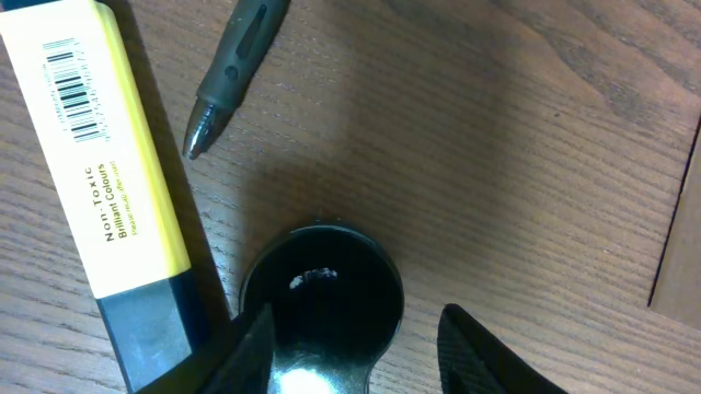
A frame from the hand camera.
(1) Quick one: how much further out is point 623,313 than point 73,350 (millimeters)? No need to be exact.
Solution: My estimate is 26 mm.
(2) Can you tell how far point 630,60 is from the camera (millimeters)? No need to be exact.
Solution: 124 mm from the camera.
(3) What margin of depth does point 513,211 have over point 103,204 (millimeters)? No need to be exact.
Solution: The gap is 31 mm.
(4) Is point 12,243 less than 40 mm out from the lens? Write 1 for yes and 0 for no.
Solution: 0
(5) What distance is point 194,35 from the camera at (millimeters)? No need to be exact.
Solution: I'd say 104 mm.
